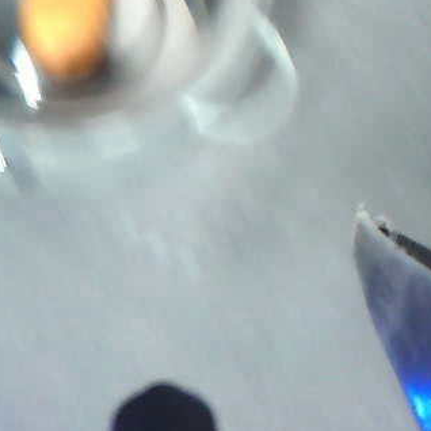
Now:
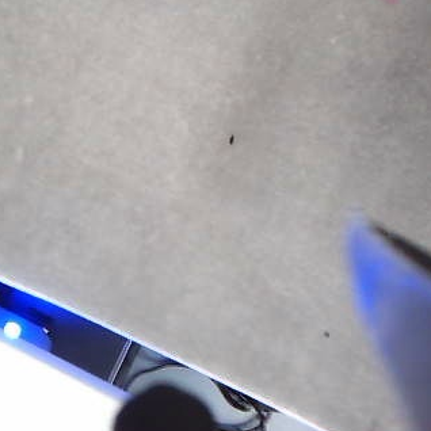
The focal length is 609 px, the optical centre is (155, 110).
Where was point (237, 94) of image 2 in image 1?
out of view
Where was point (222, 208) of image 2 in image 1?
out of view
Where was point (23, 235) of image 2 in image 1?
out of view
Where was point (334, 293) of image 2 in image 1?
out of view
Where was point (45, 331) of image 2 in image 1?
on the gripper
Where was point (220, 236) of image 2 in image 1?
out of view
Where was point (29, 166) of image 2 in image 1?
out of view
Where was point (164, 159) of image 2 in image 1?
out of view
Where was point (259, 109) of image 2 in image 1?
out of view
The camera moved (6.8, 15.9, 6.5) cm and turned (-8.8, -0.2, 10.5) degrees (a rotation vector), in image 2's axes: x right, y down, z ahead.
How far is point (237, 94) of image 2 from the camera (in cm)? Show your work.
In image 1: out of view, so can't triangulate
Depth ~ 37.4 cm
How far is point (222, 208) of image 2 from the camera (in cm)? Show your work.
In image 1: out of view, so can't triangulate
Depth ~ 36.7 cm
